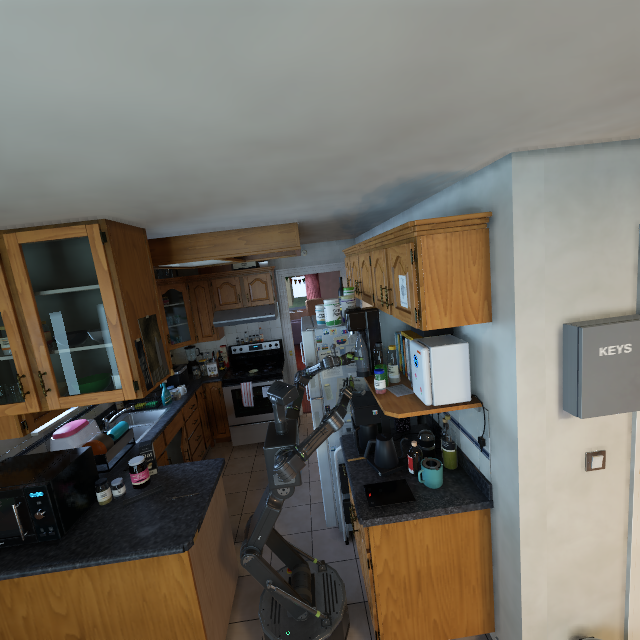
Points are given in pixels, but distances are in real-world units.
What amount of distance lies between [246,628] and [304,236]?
3109 mm

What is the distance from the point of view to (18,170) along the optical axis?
2.668 feet

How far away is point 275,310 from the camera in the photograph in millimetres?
4259

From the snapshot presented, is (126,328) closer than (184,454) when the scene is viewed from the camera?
Yes

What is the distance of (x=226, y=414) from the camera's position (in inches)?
166.10

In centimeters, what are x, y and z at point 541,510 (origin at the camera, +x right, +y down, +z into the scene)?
(95.2, 81.9, 141.6)

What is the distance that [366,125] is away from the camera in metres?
0.792

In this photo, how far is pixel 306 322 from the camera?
271.8 cm

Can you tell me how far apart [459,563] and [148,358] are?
1.910 m

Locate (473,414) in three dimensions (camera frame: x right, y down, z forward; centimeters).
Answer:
(79.4, 48.9, 170.5)

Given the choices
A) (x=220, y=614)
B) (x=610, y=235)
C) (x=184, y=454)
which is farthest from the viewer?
(x=184, y=454)

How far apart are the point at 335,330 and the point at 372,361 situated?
1.261 ft

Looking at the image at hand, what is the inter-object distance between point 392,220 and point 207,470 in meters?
2.312

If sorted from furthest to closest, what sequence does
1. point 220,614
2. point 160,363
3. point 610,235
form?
point 220,614 → point 160,363 → point 610,235

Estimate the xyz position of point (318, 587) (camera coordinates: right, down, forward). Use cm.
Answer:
(-0.9, 160.9, 198.2)

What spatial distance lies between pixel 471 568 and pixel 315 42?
7.309 ft

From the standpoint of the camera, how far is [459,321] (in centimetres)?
142.5

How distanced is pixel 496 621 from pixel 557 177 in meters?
2.195

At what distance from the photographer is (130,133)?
2.261 ft

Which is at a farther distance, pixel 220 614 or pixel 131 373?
pixel 220 614

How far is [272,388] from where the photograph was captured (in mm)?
1774

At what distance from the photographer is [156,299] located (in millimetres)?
1867

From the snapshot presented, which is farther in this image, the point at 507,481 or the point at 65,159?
the point at 507,481
